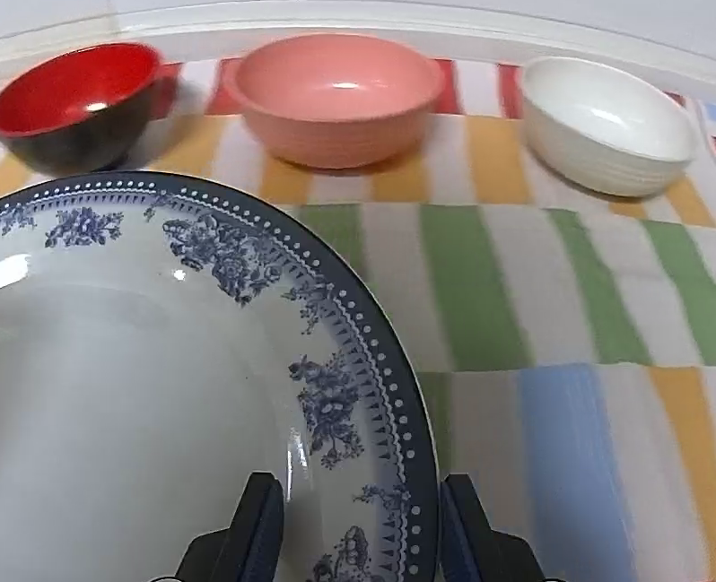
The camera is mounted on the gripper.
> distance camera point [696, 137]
About 30.5 cm
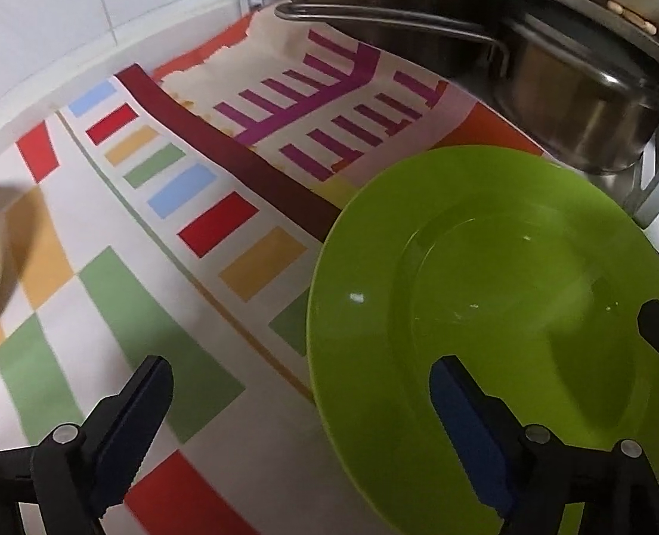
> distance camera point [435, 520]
About 10.1 cm
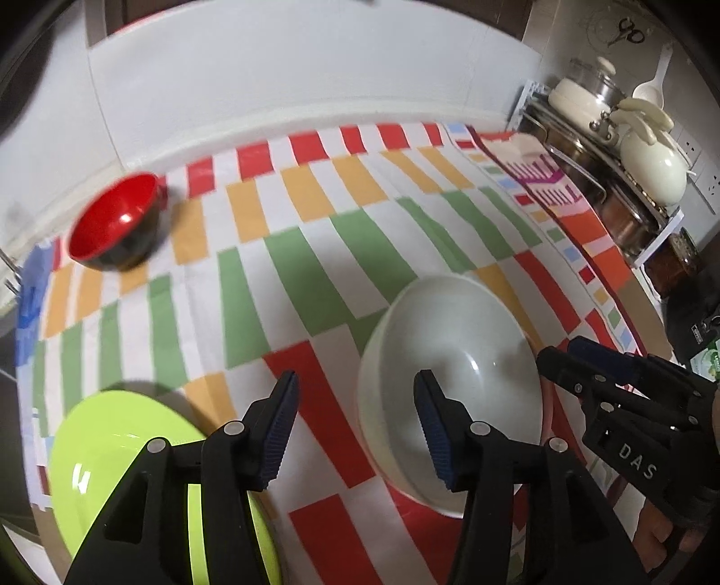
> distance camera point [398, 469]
About 10.4 cm
